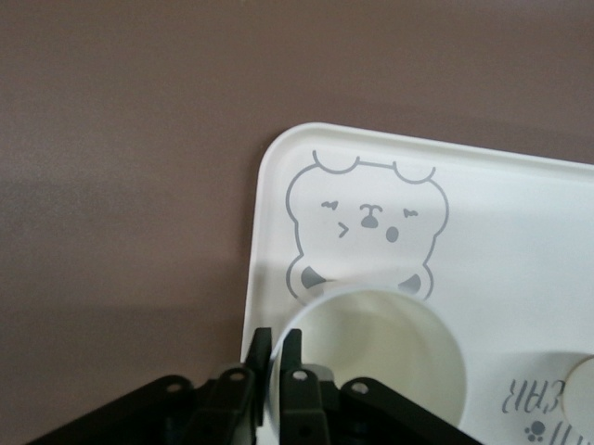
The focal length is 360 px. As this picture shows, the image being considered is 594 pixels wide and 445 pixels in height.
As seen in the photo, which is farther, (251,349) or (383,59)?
(383,59)

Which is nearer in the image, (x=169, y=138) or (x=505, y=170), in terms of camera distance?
(x=169, y=138)

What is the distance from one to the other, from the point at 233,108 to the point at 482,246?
0.176 metres

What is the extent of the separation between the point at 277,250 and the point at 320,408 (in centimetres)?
11.5

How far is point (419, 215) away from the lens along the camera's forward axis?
22.2cm

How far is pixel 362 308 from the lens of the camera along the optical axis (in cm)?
21.1

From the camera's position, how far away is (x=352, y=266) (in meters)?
0.215

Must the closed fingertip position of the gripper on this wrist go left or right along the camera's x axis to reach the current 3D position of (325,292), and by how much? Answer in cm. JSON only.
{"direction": "right", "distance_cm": 2.5}

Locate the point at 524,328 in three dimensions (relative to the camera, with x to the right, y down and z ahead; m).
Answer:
(0.151, 0.069, 0.240)

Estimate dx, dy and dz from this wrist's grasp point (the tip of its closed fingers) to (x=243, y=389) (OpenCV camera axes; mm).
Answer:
(-7, -10, -51)

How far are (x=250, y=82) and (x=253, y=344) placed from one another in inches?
5.56

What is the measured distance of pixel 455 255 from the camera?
228 millimetres

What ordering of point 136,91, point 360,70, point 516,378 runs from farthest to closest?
point 516,378
point 360,70
point 136,91

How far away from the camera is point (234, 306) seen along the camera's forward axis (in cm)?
20.8

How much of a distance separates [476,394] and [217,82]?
25.4 centimetres

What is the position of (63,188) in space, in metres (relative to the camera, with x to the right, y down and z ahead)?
(-0.125, -0.020, 0.189)

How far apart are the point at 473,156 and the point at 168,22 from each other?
19.4 centimetres

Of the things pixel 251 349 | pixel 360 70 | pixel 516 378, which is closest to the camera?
pixel 251 349

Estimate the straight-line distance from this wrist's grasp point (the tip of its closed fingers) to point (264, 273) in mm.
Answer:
56

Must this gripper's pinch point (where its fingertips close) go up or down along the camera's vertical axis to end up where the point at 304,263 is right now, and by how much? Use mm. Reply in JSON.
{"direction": "up", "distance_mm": 41}

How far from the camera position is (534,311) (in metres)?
0.240

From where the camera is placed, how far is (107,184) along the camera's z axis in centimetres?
19.2

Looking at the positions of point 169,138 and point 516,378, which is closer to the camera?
point 169,138

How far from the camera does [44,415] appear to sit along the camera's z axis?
193 mm

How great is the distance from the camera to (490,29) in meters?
0.227

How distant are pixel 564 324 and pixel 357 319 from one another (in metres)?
0.152

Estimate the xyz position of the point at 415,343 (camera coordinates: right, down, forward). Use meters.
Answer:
(0.063, 0.064, 0.197)
